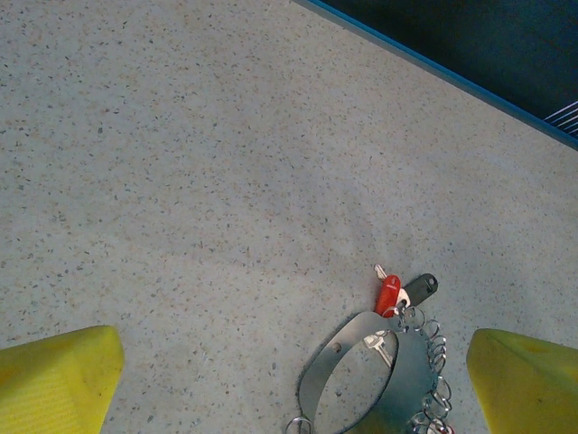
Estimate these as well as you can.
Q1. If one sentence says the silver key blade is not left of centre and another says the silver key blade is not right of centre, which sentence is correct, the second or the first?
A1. the first

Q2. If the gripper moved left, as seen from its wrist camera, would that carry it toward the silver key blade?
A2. no

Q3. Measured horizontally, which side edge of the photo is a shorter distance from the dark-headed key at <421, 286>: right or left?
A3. right

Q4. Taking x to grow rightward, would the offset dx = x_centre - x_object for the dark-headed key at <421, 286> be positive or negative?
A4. negative

